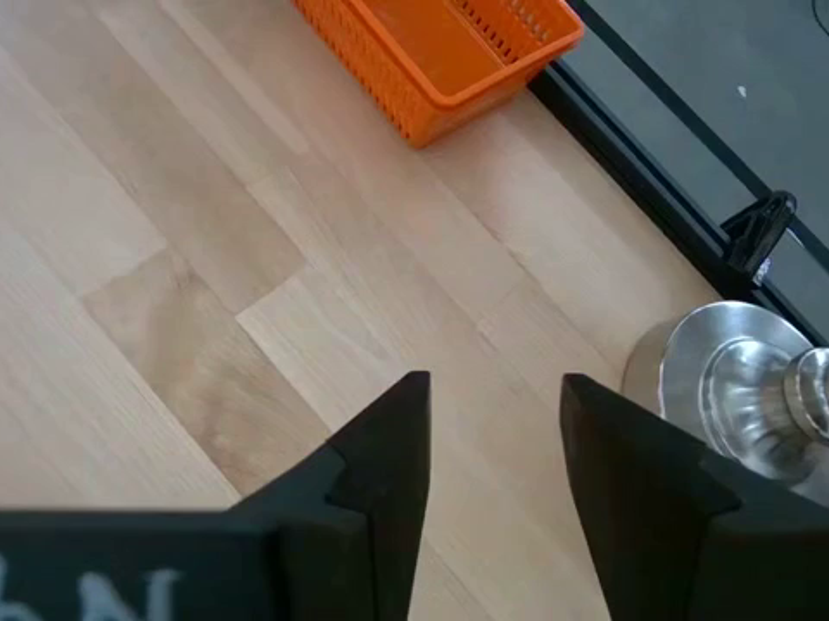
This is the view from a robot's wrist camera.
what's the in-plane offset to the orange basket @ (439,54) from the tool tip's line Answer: 1.2 centimeters left and 8.5 centimeters up
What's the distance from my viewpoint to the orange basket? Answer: 36.6 centimeters
